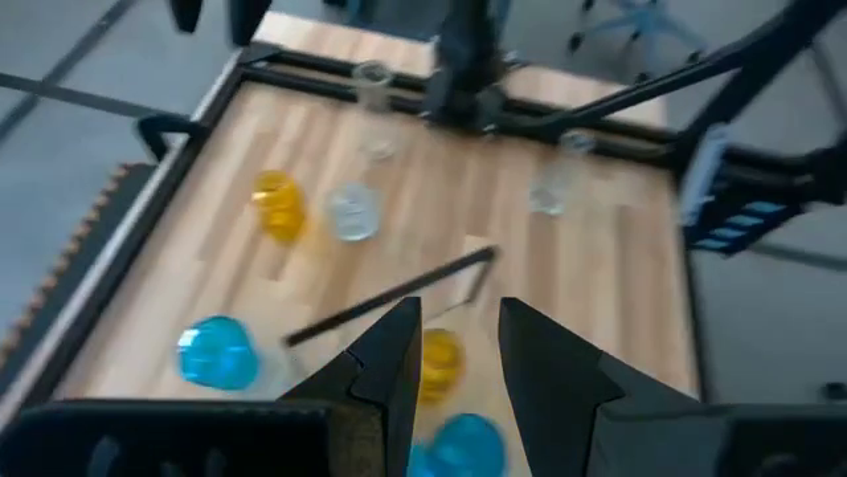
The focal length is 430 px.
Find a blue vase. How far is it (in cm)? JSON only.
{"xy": [219, 358], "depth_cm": 41.0}
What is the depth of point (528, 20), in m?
2.208
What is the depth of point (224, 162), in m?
0.631
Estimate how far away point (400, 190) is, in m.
0.637
